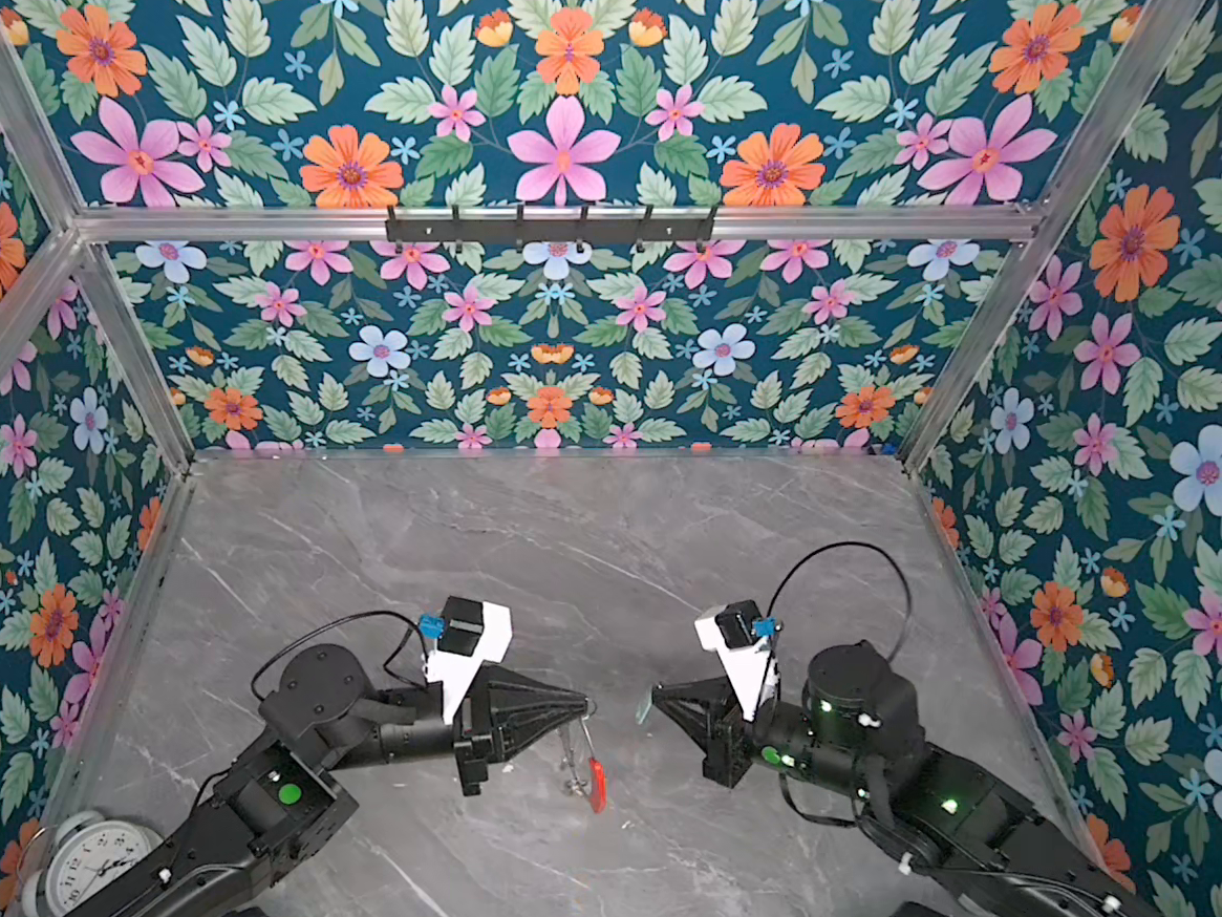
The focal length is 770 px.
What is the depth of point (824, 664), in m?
0.575
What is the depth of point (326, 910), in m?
0.817
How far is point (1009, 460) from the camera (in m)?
1.048
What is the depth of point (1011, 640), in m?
1.046
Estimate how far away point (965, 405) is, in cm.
115.2
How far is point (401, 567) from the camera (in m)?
1.094
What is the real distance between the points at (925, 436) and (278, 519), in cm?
101.5
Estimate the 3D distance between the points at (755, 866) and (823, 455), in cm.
68.4
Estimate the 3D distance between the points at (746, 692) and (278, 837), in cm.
39.0
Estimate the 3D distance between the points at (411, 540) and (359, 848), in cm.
43.3
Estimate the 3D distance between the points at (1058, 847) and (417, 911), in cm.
58.7
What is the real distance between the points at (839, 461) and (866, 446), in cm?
6.3
